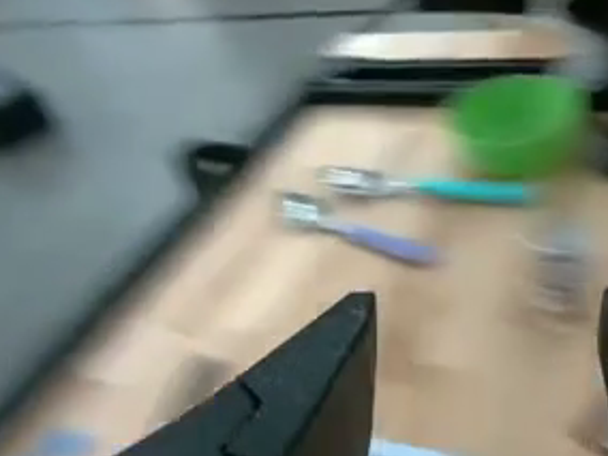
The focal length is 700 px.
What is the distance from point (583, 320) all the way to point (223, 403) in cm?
42.6

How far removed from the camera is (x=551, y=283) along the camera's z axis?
437 mm

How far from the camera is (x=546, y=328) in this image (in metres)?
0.454

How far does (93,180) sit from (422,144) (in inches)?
91.81

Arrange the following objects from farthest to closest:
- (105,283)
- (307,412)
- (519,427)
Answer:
1. (105,283)
2. (519,427)
3. (307,412)

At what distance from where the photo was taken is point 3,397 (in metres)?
0.546

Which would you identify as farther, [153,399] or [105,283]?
[105,283]

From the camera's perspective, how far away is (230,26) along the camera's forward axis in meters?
3.727

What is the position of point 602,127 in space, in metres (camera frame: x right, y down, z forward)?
(0.264, -0.089, 0.578)

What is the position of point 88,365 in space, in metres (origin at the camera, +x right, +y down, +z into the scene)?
(-0.160, 0.104, 0.571)

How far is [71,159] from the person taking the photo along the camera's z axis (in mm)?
3022

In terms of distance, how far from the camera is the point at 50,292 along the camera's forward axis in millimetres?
2331

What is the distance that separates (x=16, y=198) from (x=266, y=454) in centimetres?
302.6

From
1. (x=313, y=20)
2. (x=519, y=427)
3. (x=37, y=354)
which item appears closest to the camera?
(x=519, y=427)

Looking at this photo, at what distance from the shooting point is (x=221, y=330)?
0.557 meters

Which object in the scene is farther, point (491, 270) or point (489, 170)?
point (489, 170)

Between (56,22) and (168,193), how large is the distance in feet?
8.004

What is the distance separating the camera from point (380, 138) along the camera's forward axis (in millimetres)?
711

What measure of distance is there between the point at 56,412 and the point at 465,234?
332 mm

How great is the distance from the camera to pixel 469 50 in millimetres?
792

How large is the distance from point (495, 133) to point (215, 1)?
3.763 m

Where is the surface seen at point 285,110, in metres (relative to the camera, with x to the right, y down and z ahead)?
(-0.017, -0.133, 0.793)

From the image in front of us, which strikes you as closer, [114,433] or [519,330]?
[519,330]
